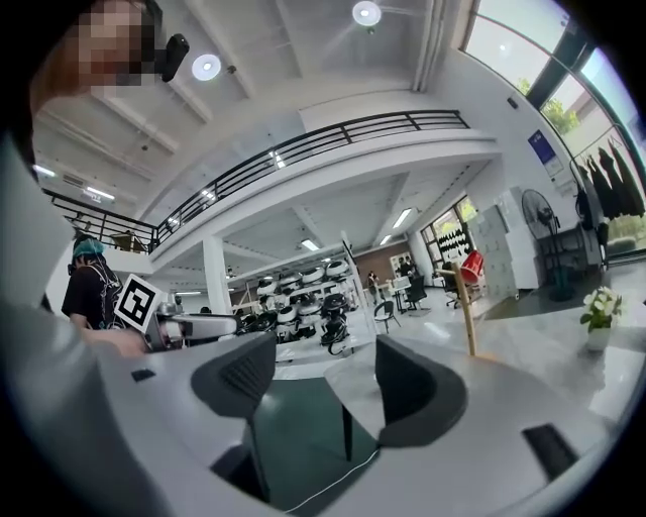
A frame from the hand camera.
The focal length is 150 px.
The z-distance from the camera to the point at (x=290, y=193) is 1919 mm.
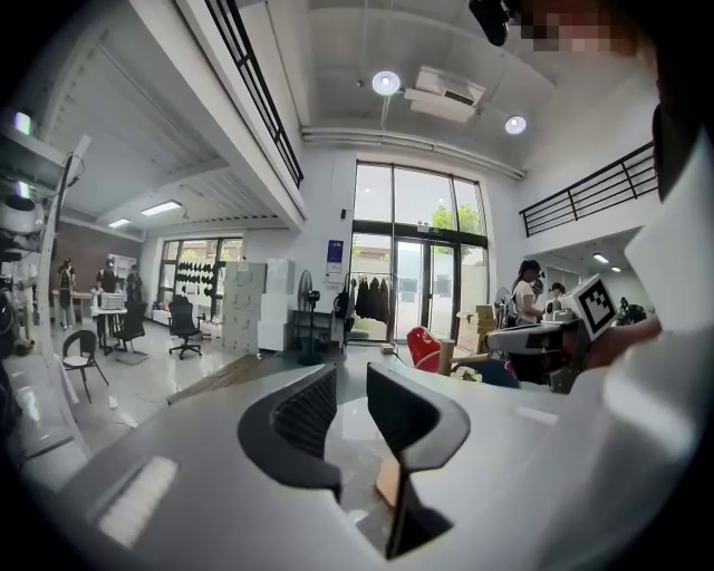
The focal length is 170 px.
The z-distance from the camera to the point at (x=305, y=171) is 3478 mm.
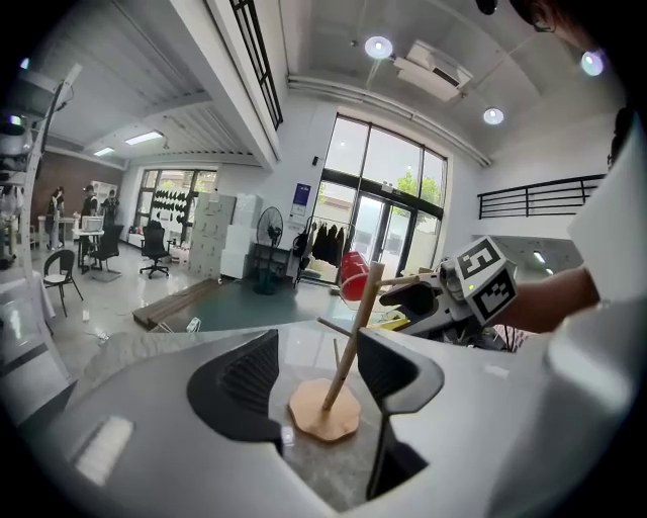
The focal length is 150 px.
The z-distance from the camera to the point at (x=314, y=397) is 272 mm.
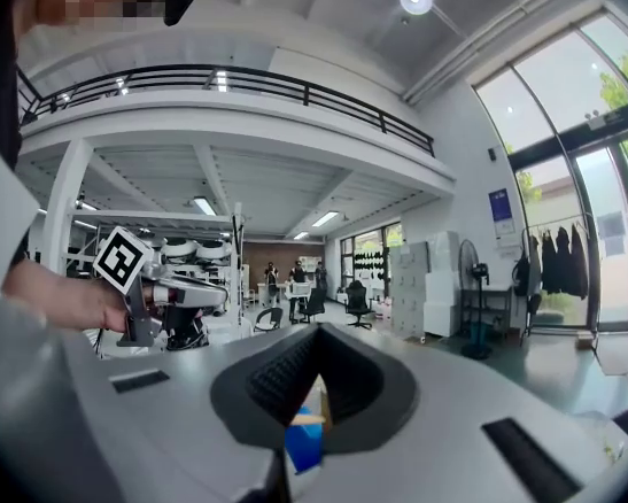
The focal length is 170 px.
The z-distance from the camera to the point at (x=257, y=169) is 2399 mm.
